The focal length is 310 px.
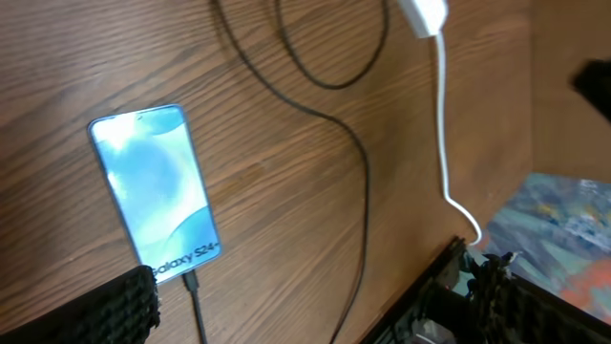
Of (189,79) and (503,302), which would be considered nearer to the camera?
(503,302)

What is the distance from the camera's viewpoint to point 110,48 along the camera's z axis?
24.9 centimetres

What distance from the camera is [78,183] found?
0.821 ft

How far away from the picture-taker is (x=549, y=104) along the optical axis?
764 millimetres

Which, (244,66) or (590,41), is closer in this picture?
(244,66)

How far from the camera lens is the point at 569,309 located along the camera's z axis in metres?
0.066

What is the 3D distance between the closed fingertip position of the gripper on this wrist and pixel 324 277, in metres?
0.359

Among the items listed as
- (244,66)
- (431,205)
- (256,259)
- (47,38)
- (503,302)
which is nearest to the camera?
(503,302)

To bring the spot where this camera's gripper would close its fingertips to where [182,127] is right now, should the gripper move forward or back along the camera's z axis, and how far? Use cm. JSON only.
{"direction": "forward", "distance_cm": 18.8}

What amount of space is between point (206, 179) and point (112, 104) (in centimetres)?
10.5

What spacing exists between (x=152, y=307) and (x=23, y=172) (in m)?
0.219

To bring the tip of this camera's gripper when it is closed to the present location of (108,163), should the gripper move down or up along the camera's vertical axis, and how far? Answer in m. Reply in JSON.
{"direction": "up", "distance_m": 0.041}

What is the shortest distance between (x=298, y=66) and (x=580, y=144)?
2.611 feet

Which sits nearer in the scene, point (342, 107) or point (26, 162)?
point (26, 162)

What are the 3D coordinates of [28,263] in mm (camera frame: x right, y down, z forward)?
(-216, 70, 239)

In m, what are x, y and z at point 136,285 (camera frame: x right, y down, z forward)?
(-0.045, 0.030, 0.082)

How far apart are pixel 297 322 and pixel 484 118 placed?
547mm

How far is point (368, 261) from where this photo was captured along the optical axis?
1.602 ft

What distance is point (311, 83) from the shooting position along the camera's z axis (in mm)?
371

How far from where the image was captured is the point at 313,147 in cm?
38.8

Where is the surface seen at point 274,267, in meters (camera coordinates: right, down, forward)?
(-0.039, 0.116, 0.381)

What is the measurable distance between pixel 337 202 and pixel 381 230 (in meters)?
0.114

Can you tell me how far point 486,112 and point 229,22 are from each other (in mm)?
570

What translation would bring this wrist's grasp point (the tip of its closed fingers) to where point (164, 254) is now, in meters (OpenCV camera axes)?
(-0.133, 0.044, 0.197)

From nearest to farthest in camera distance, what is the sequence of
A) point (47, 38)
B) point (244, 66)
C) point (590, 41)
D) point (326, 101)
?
point (47, 38) < point (244, 66) < point (326, 101) < point (590, 41)

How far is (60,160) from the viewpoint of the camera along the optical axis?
241 mm

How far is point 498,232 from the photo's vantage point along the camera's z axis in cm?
108.6
